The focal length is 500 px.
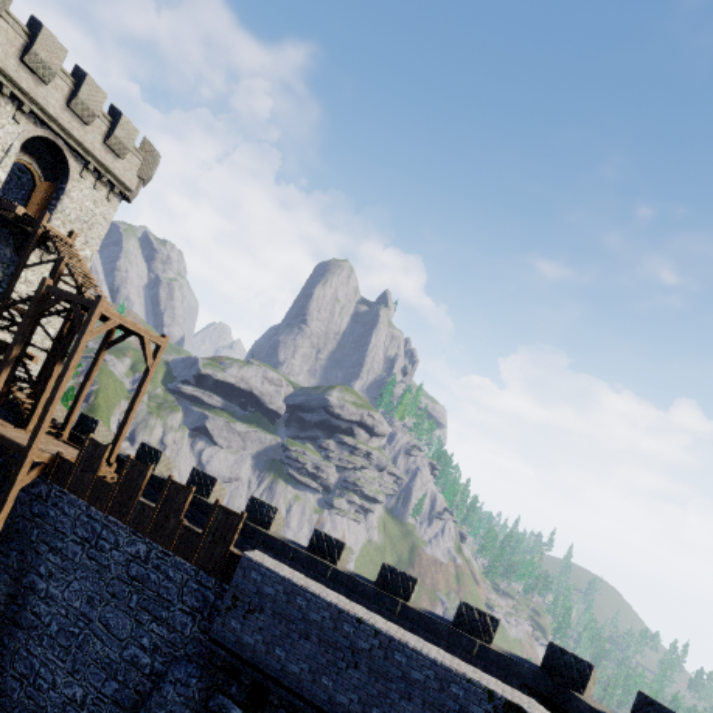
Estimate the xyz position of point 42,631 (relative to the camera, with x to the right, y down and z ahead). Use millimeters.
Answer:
(-10872, 9518, 15325)

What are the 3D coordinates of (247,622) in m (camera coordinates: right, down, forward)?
(-3.18, 7.73, 13.39)

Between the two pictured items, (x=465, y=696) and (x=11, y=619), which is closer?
(x=465, y=696)

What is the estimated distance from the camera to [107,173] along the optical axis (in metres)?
27.6

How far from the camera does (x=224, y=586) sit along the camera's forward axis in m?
14.4

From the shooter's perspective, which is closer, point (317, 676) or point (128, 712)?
point (317, 676)

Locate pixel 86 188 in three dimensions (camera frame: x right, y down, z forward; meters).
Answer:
(-14.78, -8.93, 26.97)

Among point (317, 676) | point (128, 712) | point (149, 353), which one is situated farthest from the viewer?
point (149, 353)

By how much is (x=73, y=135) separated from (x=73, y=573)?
2115 cm

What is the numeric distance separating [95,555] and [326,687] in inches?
359

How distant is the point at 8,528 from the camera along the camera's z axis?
16940 millimetres

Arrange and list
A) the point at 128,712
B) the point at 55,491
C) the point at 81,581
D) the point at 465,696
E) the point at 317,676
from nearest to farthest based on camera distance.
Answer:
1. the point at 465,696
2. the point at 317,676
3. the point at 128,712
4. the point at 81,581
5. the point at 55,491

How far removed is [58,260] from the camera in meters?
21.6

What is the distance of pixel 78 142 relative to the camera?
83.5 ft

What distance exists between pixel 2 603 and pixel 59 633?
101 inches

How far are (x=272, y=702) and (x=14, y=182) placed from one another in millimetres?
31897

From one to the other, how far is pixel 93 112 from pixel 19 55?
3.75m

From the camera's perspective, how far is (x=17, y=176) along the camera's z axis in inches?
1166

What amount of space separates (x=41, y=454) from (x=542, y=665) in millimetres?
18379

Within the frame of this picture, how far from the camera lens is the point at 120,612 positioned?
1487 centimetres

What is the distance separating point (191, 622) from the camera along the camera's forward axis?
560 inches

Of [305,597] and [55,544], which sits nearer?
[305,597]

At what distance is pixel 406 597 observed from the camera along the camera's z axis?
653 inches
